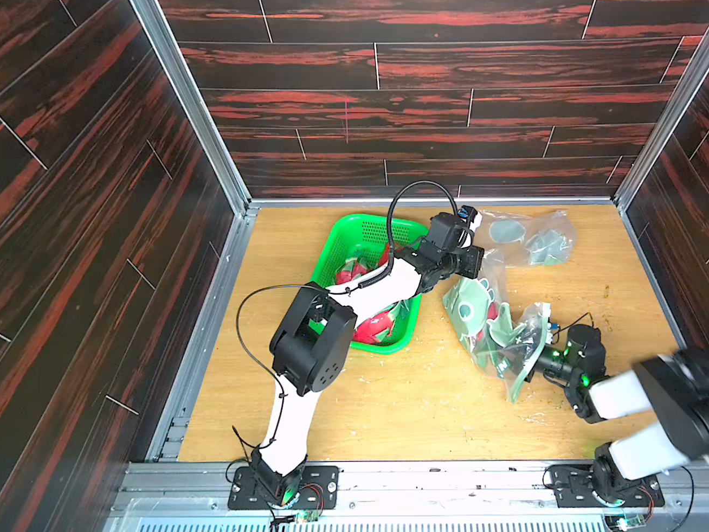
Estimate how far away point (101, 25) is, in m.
0.715
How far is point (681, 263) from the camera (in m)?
0.994
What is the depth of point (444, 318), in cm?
98.7
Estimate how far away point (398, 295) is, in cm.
69.2
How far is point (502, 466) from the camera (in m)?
0.786
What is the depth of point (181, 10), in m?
0.829
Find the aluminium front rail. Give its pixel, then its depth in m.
(427, 496), 0.749 m
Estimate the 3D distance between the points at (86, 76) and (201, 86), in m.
0.294
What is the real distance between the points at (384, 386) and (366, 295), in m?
0.382
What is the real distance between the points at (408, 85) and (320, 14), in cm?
24.1
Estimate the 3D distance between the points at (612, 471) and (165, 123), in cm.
112.5
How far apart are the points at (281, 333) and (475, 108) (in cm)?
72.6
